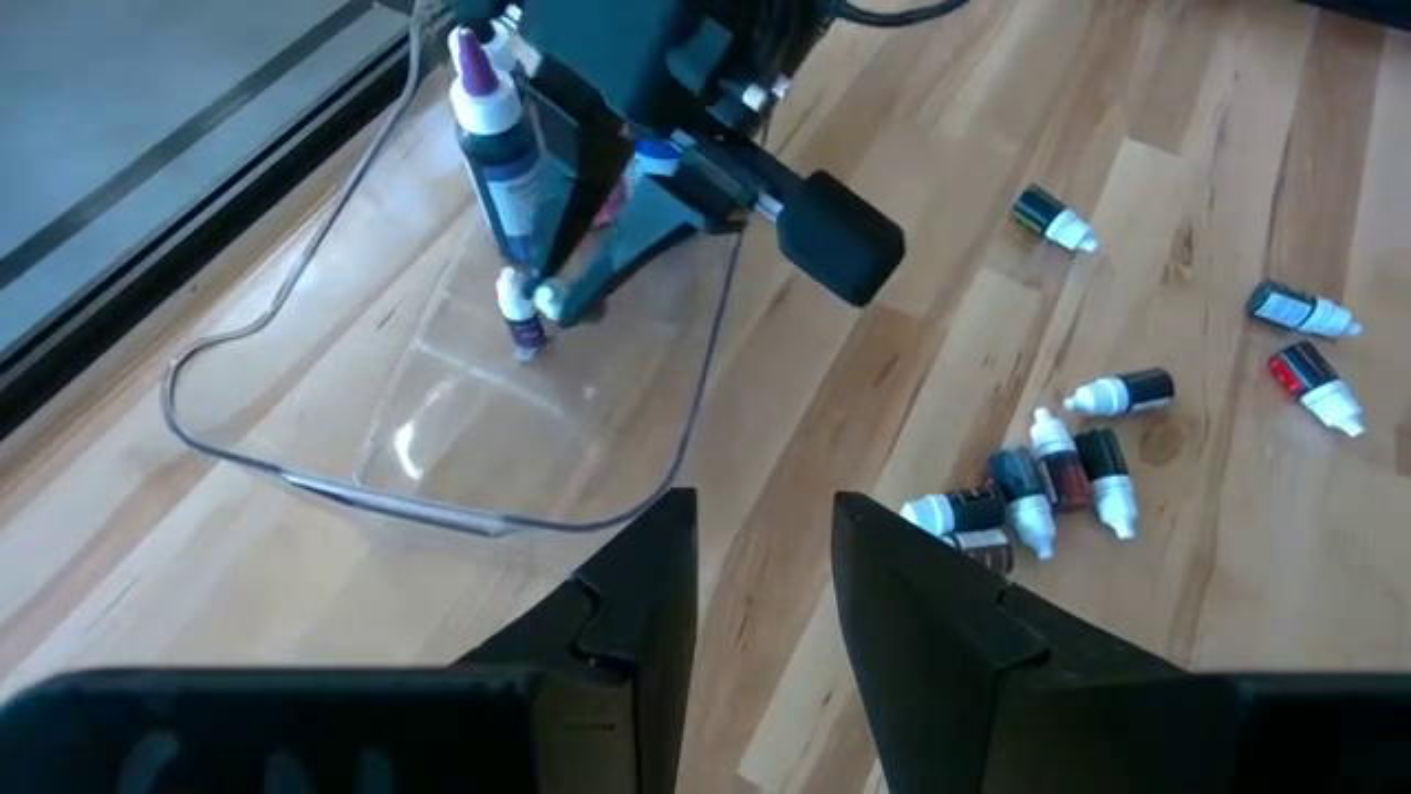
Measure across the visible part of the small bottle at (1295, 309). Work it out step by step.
Real span ≈ 5.5 cm
Opposite edges: (1253, 295), (1361, 331)
Span in pixels = √((1361 - 1253)² + (331 - 295)²) = 114 px
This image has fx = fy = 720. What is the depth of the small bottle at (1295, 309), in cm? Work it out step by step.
Depth = focal length · real span / span in pixels = 720 · 5.5 / 114 = 34.7 cm
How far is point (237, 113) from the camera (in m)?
1.660
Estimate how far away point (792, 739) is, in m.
0.275
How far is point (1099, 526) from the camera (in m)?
0.318
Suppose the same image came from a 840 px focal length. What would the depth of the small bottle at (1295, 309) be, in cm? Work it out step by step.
Depth = focal length · real span / span in pixels = 840 · 5.5 / 114 = 40.5 cm
